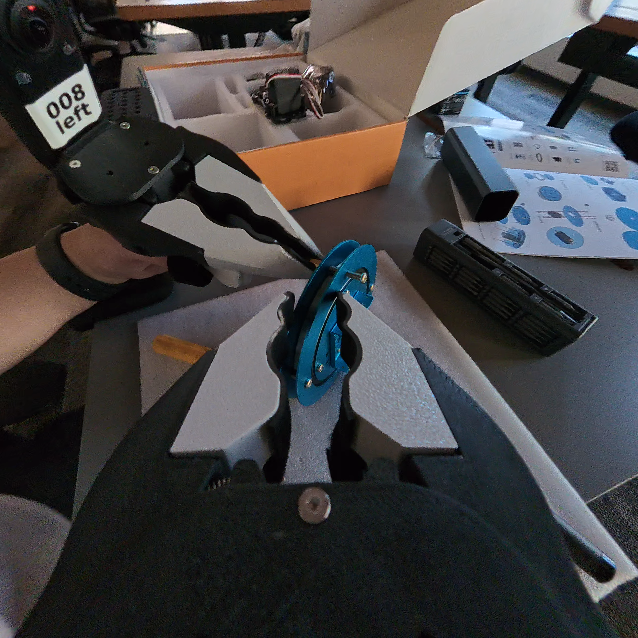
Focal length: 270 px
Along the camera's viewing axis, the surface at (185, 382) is 81 mm out.
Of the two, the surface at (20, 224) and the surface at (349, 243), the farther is the surface at (20, 224).
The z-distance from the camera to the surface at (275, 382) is 81 mm.
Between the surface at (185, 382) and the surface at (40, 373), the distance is 411 mm.
